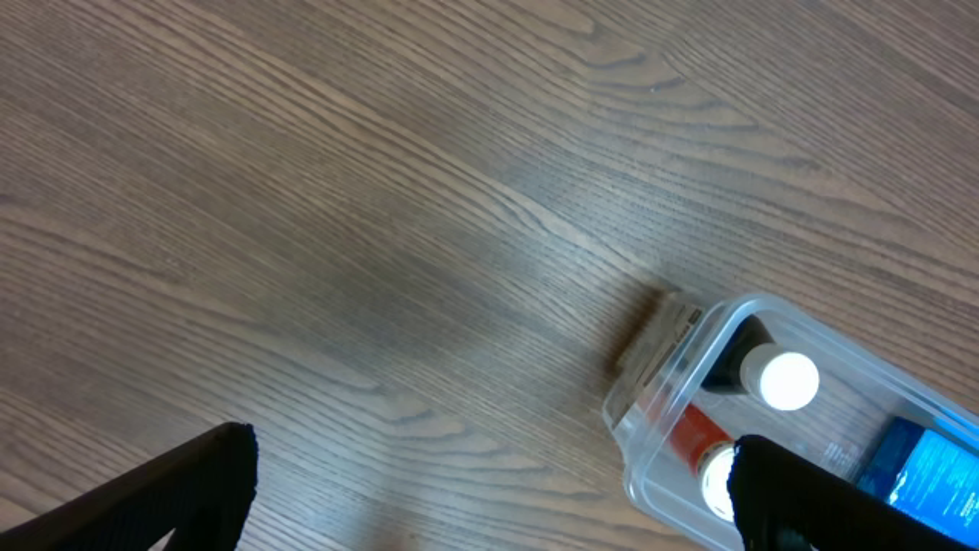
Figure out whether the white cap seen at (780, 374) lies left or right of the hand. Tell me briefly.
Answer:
Easy: right.
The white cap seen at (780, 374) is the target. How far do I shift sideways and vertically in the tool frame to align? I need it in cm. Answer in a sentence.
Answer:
It's 14.0 cm right and 7.5 cm down.
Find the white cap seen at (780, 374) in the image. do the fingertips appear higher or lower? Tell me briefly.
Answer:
In the image, the fingertips appear lower than the white cap seen at (780, 374).
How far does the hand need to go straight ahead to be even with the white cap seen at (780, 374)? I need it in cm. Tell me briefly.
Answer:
12.4 cm ahead.
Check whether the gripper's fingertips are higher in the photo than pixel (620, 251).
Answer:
No.
